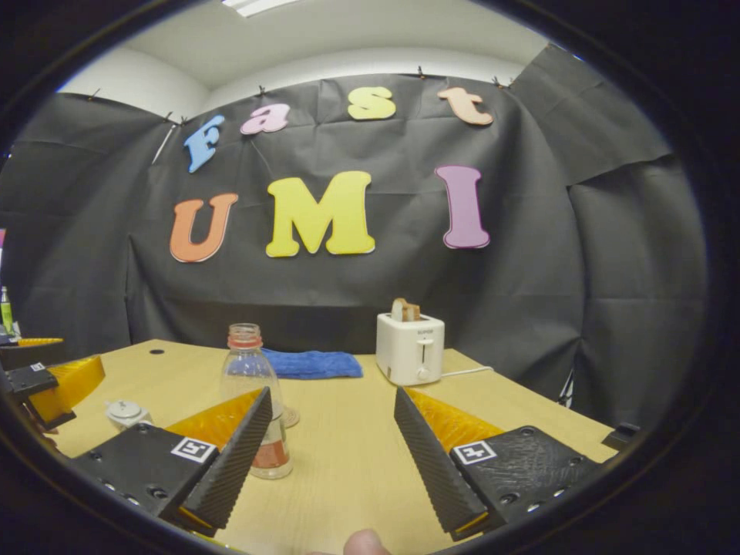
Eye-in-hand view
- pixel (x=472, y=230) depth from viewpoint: 72.1 cm
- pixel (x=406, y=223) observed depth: 75.8 cm
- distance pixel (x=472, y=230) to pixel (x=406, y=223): 21.2 cm
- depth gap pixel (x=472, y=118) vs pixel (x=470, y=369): 20.1 cm
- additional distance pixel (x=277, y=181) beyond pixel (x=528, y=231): 12.2 cm
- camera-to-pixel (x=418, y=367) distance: 51.4 cm
